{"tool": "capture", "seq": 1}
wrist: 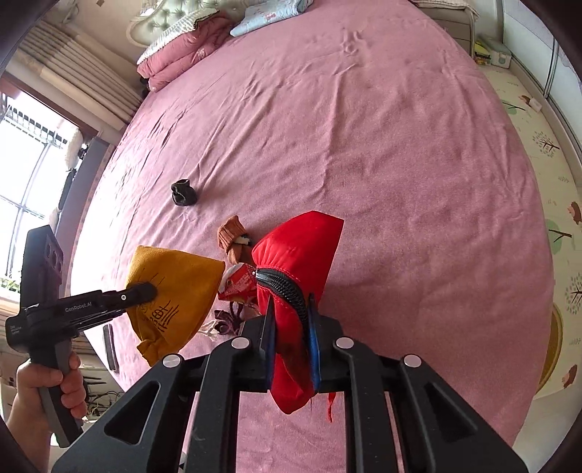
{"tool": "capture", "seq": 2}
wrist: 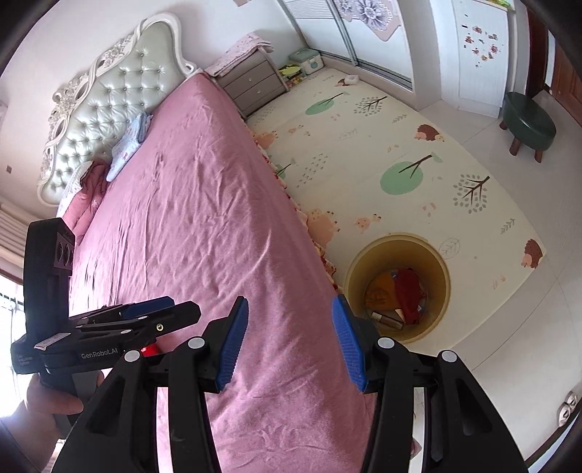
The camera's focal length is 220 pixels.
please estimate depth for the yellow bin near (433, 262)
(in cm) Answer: Roughly 50.5 cm.
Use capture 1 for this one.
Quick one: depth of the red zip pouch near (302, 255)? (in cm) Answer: Roughly 11.0 cm.
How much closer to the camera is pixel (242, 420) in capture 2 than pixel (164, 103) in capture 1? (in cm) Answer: 63.0 cm.
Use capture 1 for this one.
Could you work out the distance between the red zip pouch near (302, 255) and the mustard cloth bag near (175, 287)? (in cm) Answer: Roughly 15.6 cm.
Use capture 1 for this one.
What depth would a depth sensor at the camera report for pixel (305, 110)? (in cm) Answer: Roughly 38.8 cm.
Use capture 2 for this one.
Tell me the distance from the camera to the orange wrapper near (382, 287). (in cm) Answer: Roughly 70.8 cm.
